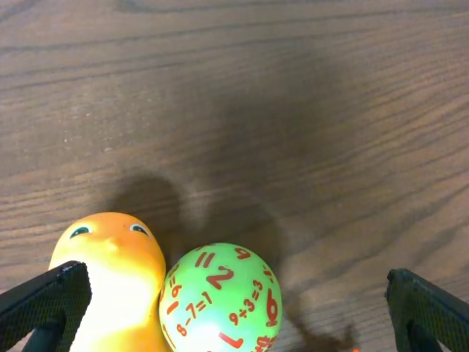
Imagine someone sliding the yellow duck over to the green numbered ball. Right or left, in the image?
right

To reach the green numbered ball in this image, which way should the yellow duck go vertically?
down

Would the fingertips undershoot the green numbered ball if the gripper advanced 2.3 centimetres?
yes

